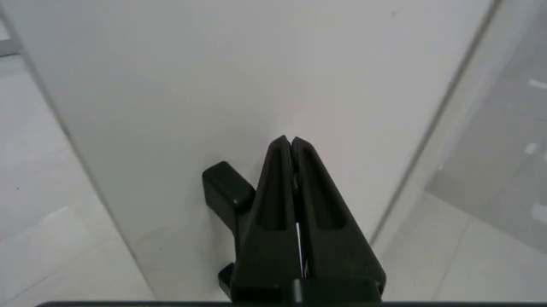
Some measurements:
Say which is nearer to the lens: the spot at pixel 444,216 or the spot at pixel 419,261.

the spot at pixel 419,261

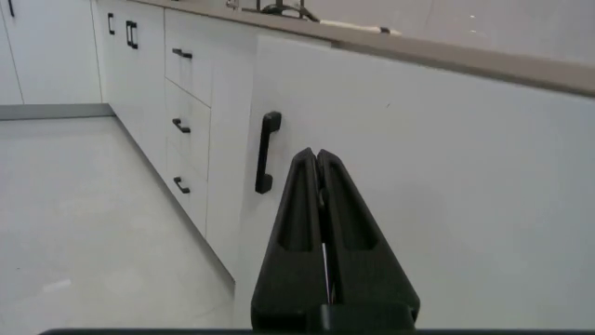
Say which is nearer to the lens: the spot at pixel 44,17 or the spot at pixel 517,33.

the spot at pixel 517,33

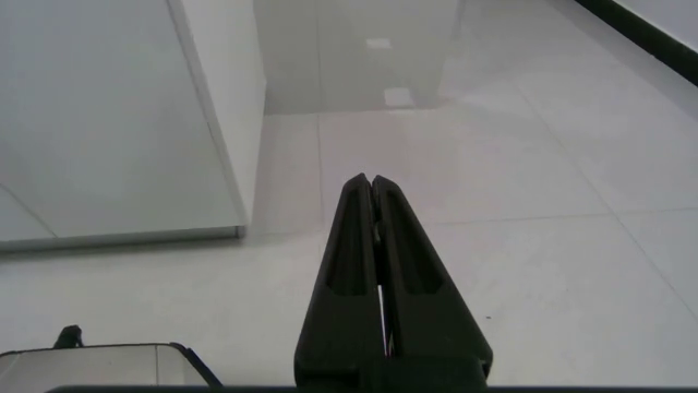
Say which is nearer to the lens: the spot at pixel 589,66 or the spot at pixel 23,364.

the spot at pixel 23,364

